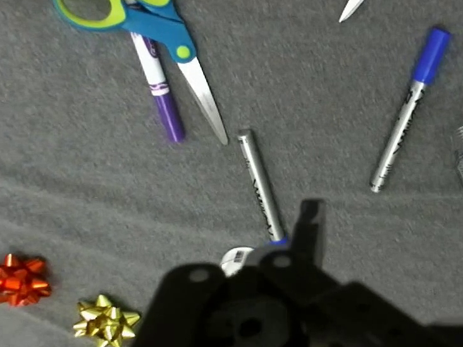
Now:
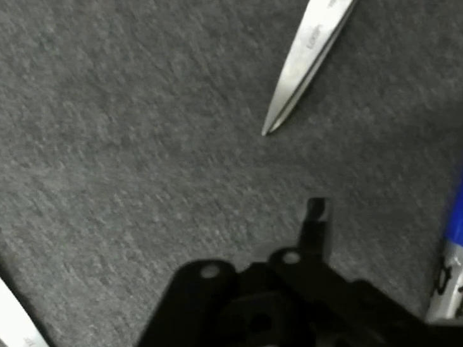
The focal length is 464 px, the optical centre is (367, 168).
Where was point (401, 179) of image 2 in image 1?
[396, 50]
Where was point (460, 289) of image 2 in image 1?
[415, 101]
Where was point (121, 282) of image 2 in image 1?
[259, 85]
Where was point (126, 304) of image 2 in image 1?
[259, 95]
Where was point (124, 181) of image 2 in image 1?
[270, 36]
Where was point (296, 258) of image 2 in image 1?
on the gripper
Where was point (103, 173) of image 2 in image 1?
[261, 30]
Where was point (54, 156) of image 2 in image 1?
[244, 19]
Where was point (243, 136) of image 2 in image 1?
[330, 21]
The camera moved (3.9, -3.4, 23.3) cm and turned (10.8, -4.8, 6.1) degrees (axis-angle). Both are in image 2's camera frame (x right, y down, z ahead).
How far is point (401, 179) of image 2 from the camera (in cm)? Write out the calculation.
Same point in image 1: (396, 50)
Lens distortion: small
Without the rotation = (396, 50) rotated by (-10.8, 4.8, -6.1) degrees = (426, 135)
Shift in y = 135 - 179 = -44 px
Pixels from centre = 135 - 168 = -33 px
Depth = (focal length × move down - pixels from centre × move ahead) / shift = (464 × (-3.4) - (-33) × 23.3) / (-44) = (-1577.6 - (-768.9)) / (-44) = -808.7 / (-44) = 18.4 cm
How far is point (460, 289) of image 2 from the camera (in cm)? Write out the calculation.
Same point in image 1: (415, 101)
Lens distortion: small
Without the rotation = (415, 101) rotated by (-10.8, 4.8, -6.1) degrees = (451, 182)
Shift in y = 182 - 289 = -107 px
Pixels from centre = 182 - 168 = 14 px
Depth = (focal length × move down - pixels from centre × move ahead) / shift = (464 × (-3.4) - 14 × 23.3) / (-107) = (-1577.6 - 326.2) / (-107) = -1903.8 / (-107) = 17.8 cm
